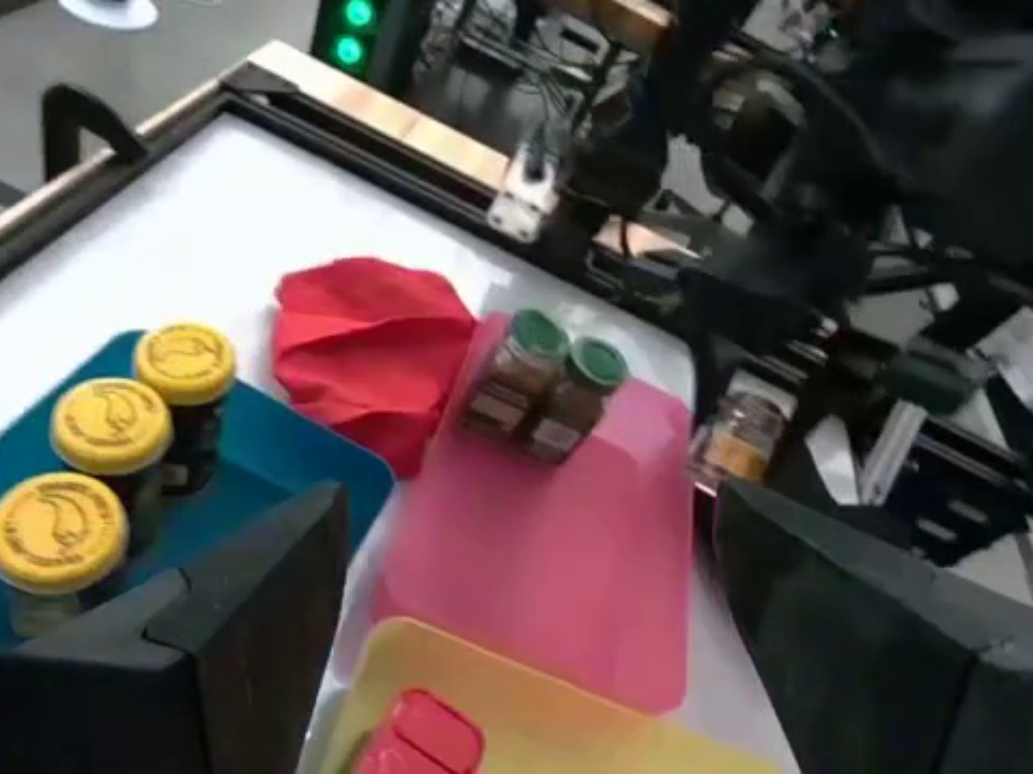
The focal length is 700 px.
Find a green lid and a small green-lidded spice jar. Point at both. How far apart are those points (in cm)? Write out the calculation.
Green lid: pixel (597, 362), depth ≈ 48.1 cm
Small green-lidded spice jar: pixel (521, 366), depth ≈ 47.7 cm
Gap in the image plane ≈ 5.2 cm
Depth gap = 48.1 − 47.7 = 0.4 cm
Distance = √(gap in the image plane² + depth gap²) = √(5.2² + 0.4²) = 5.2 cm
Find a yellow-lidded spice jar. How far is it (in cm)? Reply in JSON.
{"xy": [57, 519], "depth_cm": 28.5}
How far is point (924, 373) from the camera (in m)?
0.31
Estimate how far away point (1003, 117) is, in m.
0.24
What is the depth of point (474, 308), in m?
0.64
